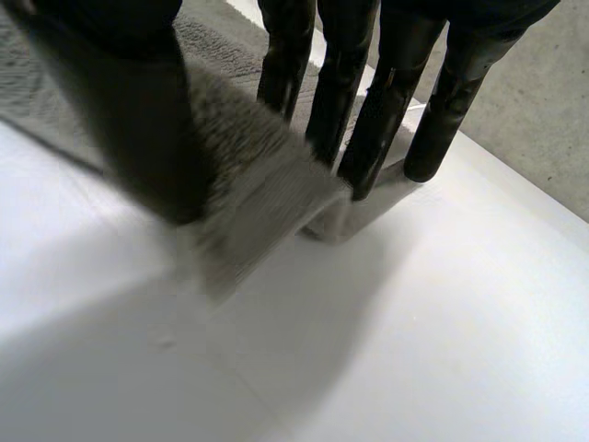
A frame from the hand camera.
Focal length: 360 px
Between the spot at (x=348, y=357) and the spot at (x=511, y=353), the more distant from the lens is the spot at (x=511, y=353).
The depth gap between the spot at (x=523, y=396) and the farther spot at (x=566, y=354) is 0.039 metres.
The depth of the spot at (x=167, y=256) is 0.115 metres.
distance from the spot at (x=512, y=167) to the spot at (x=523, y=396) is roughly 0.453 metres
